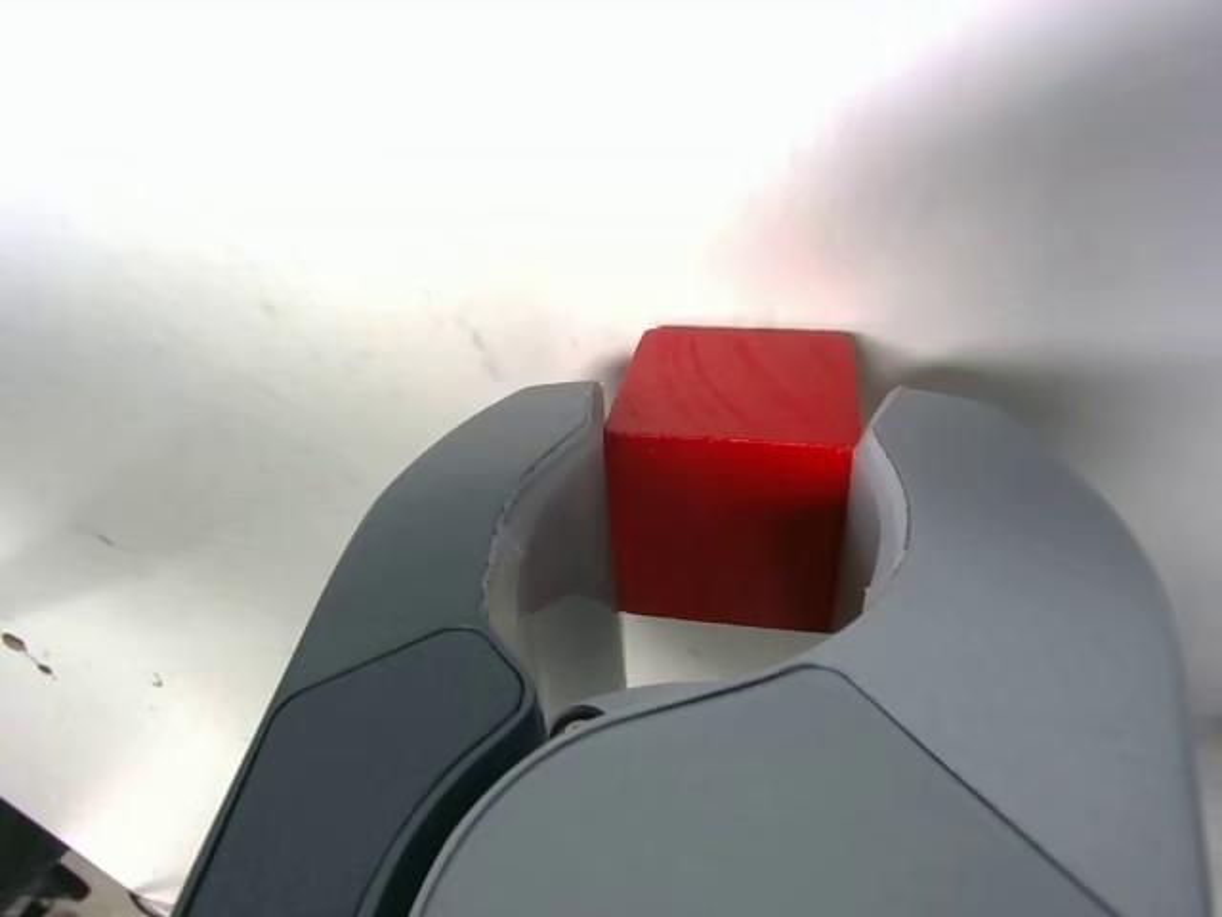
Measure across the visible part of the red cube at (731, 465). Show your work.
True size ≈ 5.5 cm
Edge pixels: (720, 623), (741, 330)
Apparent size = sqrt((741 - 720)^2 + (623 - 330)^2) = 294 px
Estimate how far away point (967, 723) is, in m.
0.057
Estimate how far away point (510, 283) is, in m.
0.157
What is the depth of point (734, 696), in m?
0.062
